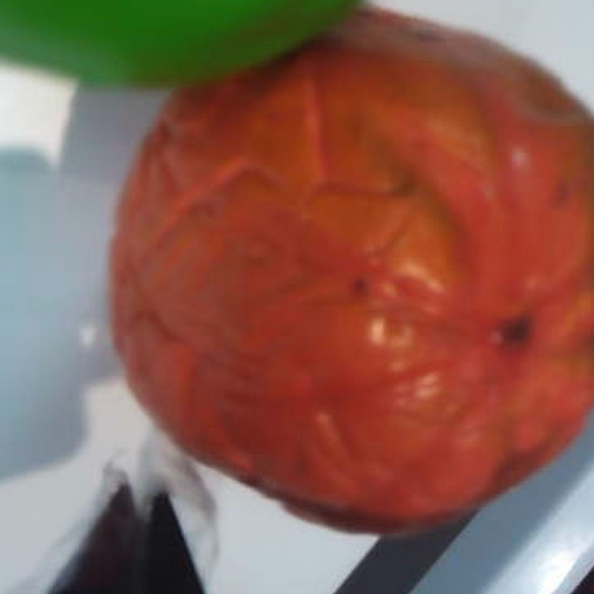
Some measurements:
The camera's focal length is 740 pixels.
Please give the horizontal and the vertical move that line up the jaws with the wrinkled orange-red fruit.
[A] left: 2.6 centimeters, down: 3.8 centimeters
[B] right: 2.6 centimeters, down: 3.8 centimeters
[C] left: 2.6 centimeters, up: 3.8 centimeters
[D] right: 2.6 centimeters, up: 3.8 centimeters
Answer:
[D] right: 2.6 centimeters, up: 3.8 centimeters
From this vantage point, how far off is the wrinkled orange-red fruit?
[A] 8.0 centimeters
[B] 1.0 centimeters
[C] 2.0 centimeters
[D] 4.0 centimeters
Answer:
[A] 8.0 centimeters
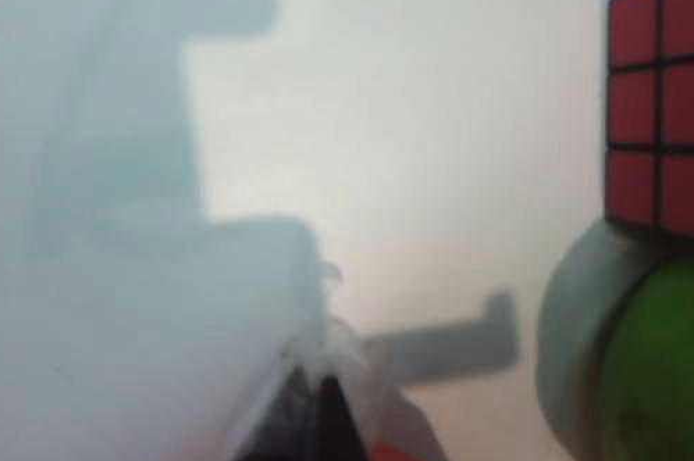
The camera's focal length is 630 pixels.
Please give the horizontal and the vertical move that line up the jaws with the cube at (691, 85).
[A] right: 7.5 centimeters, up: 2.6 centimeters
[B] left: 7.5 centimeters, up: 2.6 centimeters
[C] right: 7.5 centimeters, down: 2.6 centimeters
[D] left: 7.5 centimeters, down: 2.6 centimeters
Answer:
[A] right: 7.5 centimeters, up: 2.6 centimeters
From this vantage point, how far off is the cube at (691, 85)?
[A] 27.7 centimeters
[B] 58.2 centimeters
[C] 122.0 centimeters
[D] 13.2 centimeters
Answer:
[D] 13.2 centimeters
